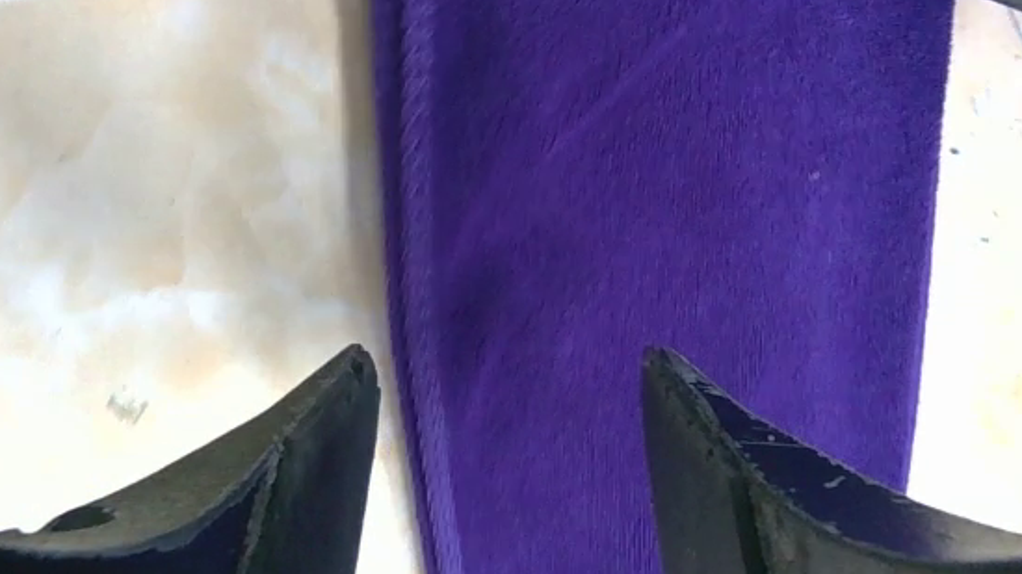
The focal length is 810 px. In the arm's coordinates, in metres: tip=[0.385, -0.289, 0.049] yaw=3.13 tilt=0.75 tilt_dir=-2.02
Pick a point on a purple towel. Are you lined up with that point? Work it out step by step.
Purple towel: pixel (660, 25)
Spot straight below the gripper: (471, 338)
Gap right in the picture ~ 0.042 m
Gap up in the picture ~ 0.064 m
Picture right, in the arm's axes = (cos(yaw), sin(yaw)) = (cos(3.13), sin(3.13)) = (-1.000, 0.012)
Picture up, in the arm's axes = (-sin(yaw), cos(yaw)) = (-0.012, -1.000)
Move = gap right * picture right + gap up * picture up = 0.042 * (-1.000, 0.012) + 0.064 * (-0.012, -1.000) = (-0.043, -0.063) m
Target = tip + move = (0.385, -0.289) + (-0.043, -0.063) = (0.342, -0.352) m
Length of the move = sqrt((-0.043)**2 + (-0.063)**2) = 0.076 m
Lined up (within 0.02 m)? 0.076 >= 0.02, so no
